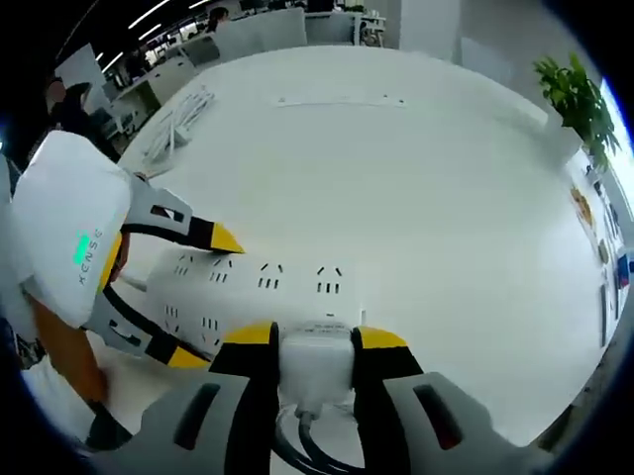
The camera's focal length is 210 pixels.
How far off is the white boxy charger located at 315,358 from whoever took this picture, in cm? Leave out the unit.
7.9

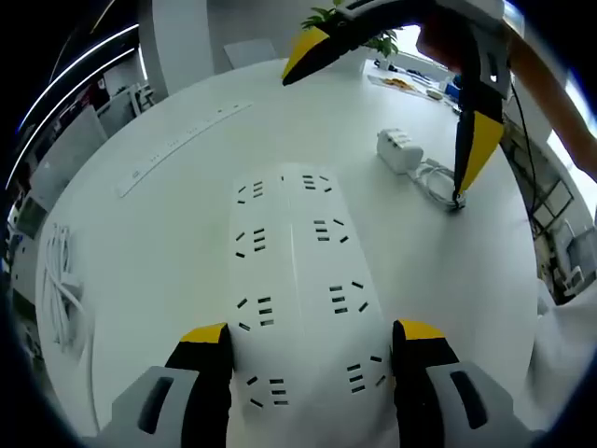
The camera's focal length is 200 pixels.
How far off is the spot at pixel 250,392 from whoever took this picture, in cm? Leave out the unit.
7.4

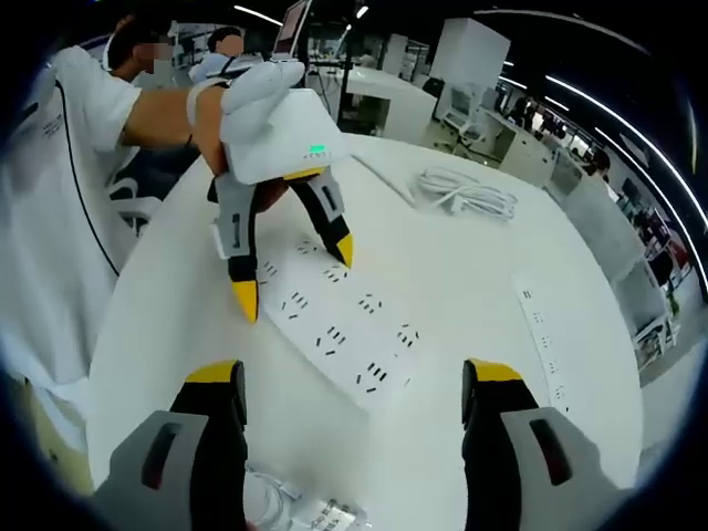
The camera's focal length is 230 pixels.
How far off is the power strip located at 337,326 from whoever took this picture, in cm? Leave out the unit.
19.2

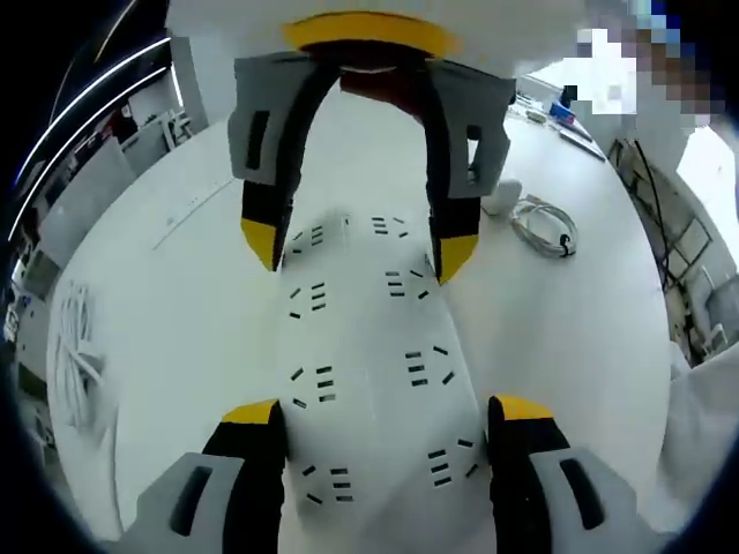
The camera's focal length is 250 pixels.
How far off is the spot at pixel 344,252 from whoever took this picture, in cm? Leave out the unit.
13.6

